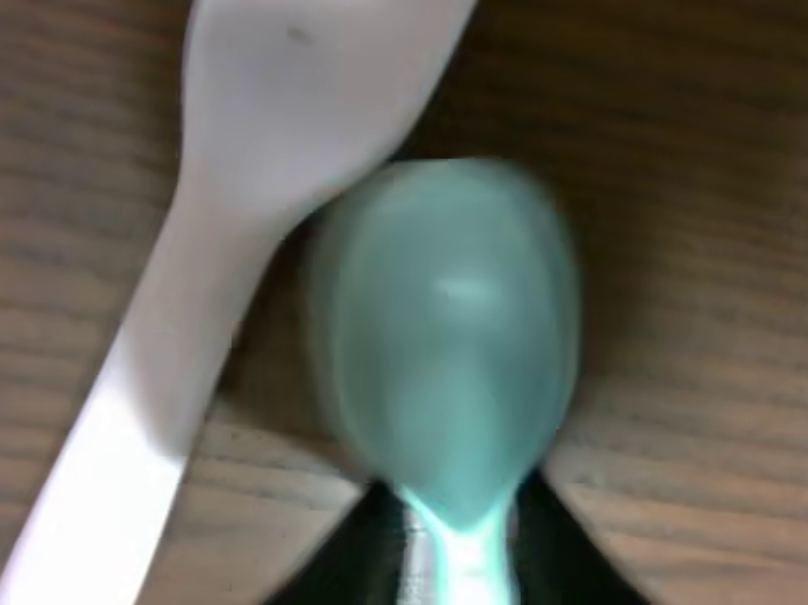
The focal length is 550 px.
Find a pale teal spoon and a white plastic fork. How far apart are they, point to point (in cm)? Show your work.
Pale teal spoon: at (445, 291), depth ≈ 7.2 cm
White plastic fork: at (315, 70), depth ≈ 6.0 cm
Difference across the image ≈ 2.8 cm
Depth difference = 7.2 − 6.0 = 1.2 cm
Distance = √(difference across the image² + depth difference²) = √(2.8² + 1.2²) = 3.0 cm
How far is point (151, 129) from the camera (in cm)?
6.6
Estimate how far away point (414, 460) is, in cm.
8.1
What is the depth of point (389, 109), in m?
0.063
